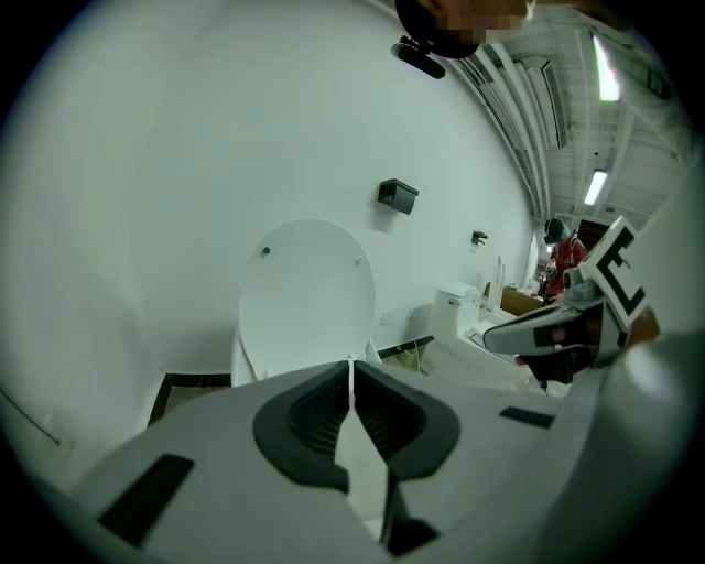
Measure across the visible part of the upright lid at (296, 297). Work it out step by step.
True size ≈ 35.9 cm
Edge pixels: (239, 308), (374, 284)
Apparent size = √((374 − 239)² + (308 − 284)²) = 137 px
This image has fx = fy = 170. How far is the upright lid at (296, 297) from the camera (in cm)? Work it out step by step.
Depth = focal length × true size / apparent size = 170 × 35.9 / 137 = 44.5 cm
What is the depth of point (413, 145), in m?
0.755
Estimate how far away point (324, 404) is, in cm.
7.3
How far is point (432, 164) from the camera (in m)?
0.854
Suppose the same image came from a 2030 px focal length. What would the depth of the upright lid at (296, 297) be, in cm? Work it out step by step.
Depth = focal length × true size / apparent size = 2030 × 35.9 / 137 = 531.9 cm
